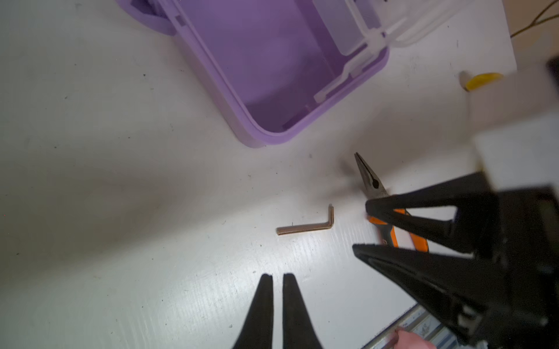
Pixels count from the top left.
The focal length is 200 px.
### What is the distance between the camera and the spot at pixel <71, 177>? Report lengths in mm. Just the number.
154

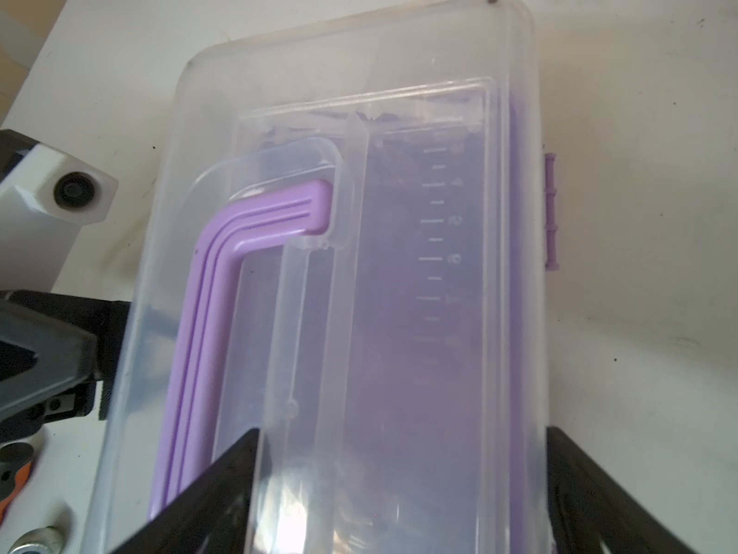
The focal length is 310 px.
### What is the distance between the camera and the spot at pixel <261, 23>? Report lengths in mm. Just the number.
314

